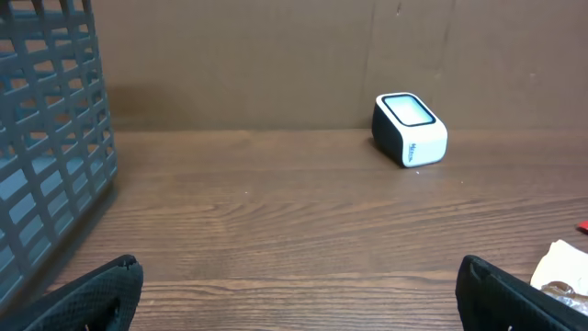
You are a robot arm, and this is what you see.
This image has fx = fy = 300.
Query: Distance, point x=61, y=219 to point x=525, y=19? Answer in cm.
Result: Somewhere around 76.1 cm.
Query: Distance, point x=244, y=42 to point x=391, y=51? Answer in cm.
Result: Somewhere around 27.4 cm.
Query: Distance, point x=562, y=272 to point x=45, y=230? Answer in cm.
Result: Somewhere around 47.7 cm.
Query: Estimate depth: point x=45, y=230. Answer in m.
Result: That's 0.261 m.
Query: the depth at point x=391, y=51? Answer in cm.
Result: Roughly 55.9 cm.
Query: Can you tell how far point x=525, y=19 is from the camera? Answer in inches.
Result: It's roughly 21.2 in from the lens.
